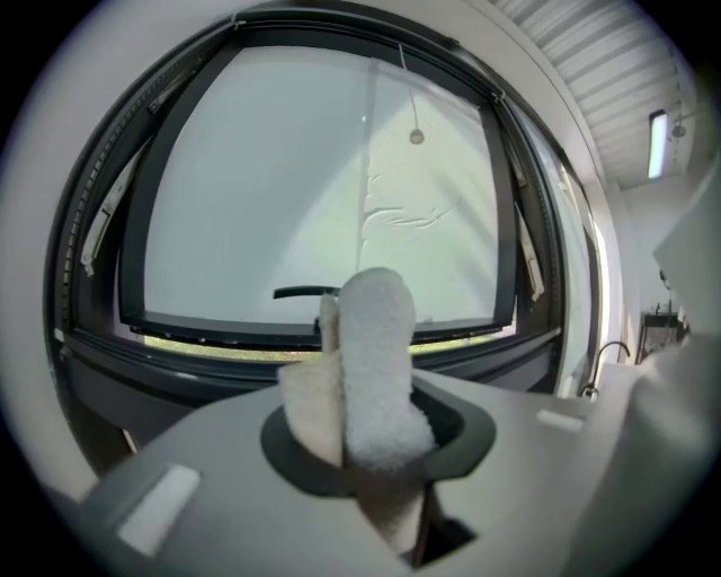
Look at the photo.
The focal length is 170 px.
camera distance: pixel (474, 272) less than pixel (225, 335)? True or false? false
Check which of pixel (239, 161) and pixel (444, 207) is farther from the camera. pixel (444, 207)
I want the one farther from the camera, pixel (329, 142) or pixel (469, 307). pixel (469, 307)
